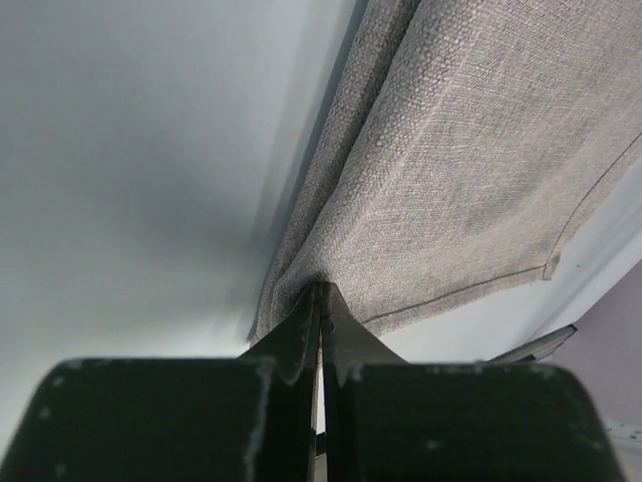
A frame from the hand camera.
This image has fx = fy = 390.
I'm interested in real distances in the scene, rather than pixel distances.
Say how far the spot at pixel (564, 303) is from the spot at pixel (267, 224).
Answer:
Around 0.530m.
What depth does the camera see the spot at pixel (267, 224) at?
Answer:
Around 0.114m.
Estimate the true distance between the spot at pixel (605, 278) and the spot at pixel (328, 339).
Answer:
Around 0.633m.
